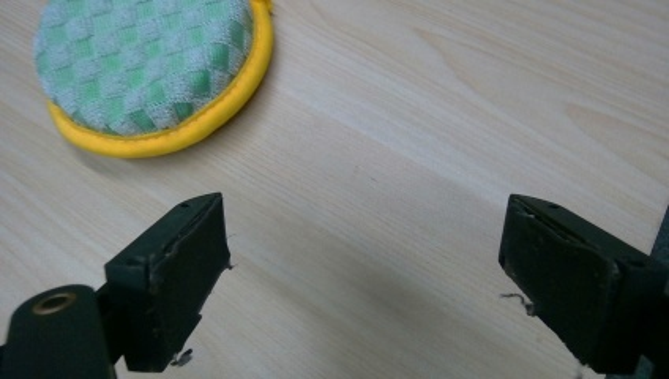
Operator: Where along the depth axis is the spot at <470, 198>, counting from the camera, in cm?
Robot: roughly 16.1 cm
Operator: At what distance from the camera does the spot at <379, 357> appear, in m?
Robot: roughly 0.144 m
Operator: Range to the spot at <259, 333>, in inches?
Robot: roughly 5.8 in
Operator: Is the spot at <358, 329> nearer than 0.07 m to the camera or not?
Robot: no
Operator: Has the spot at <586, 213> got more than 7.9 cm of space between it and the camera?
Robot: yes
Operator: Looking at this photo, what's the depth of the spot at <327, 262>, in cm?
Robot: roughly 15.6 cm
